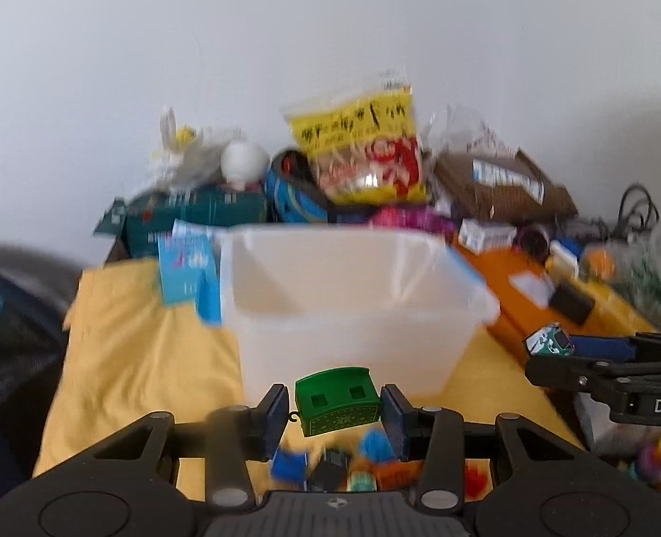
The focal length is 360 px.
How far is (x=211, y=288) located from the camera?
1.161ft

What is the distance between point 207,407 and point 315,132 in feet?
1.92

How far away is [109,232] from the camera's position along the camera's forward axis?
1.826 ft

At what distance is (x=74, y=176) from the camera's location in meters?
0.64

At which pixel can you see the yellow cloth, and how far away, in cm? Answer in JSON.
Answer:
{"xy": [144, 336], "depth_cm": 40.8}

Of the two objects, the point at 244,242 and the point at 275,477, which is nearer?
the point at 275,477

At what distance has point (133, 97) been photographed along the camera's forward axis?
60.4cm

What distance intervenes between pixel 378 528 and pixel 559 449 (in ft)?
0.17

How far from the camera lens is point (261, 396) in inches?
13.11

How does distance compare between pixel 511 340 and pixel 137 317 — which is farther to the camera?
pixel 511 340

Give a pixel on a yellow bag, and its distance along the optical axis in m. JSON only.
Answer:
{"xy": [363, 151], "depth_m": 0.667}

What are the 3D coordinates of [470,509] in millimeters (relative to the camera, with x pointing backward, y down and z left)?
(-52, 44, -27)

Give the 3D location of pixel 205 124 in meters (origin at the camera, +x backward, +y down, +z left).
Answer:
(-0.686, -0.316, 0.265)

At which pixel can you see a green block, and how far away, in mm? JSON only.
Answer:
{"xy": [337, 401], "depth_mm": 133}

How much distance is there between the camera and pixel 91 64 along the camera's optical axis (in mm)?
524

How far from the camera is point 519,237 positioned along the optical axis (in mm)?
614

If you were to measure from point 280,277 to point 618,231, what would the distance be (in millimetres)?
590

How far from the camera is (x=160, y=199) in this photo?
0.61 meters

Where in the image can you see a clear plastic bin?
(358, 303)

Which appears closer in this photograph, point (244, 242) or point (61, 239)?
point (244, 242)

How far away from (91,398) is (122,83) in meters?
0.63
